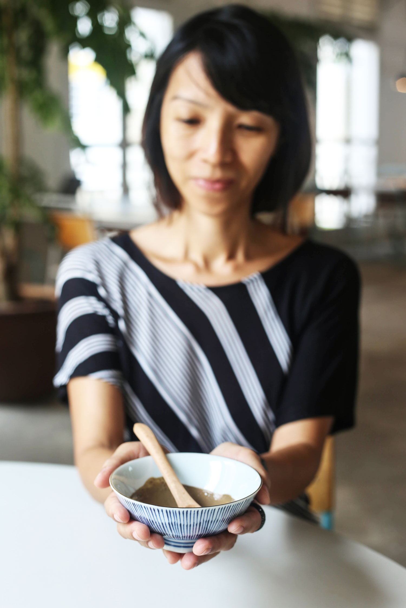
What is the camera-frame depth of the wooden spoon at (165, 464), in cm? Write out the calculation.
Edges: (136, 423), (190, 507)
Actual size across the line of sight ≈ 9.0 cm
Apparent size = √((190 - 136)² + (507 - 423)²) = 100 px
Focal length ≈ 640 px
Depth = focal length × actual size / apparent size = 640 × 9.0 / 100 = 57.6 cm
